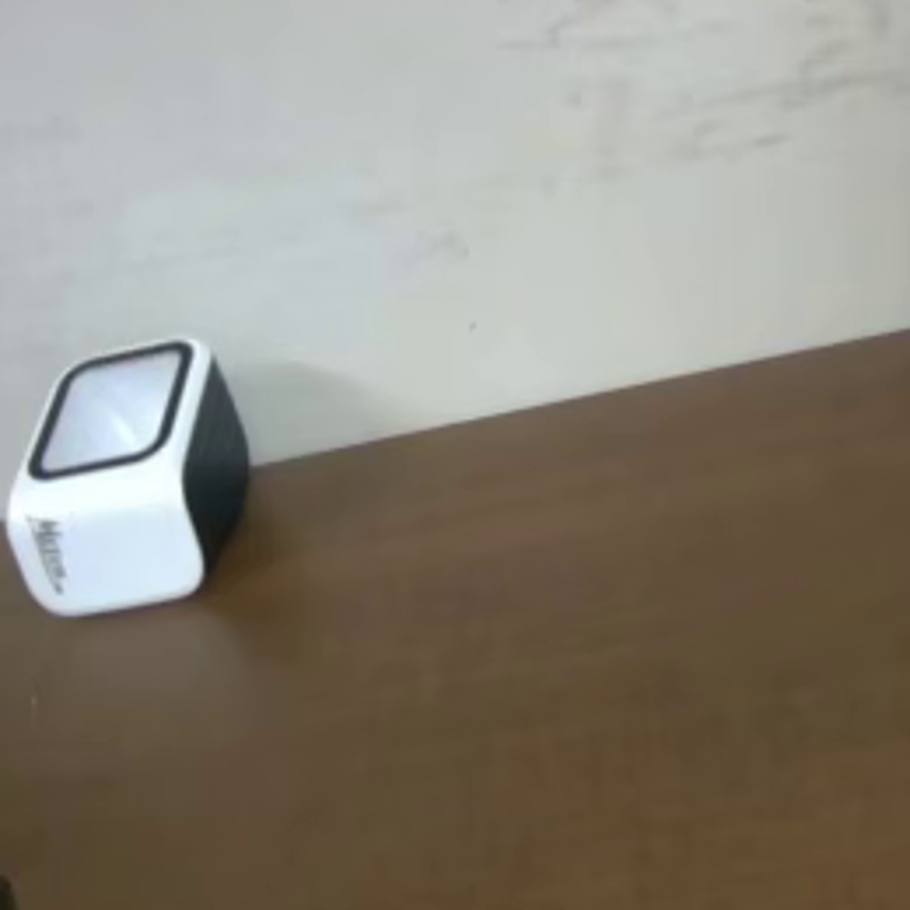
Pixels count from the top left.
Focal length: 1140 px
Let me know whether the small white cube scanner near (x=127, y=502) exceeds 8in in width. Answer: no
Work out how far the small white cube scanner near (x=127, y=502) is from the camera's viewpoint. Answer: ~20.1in
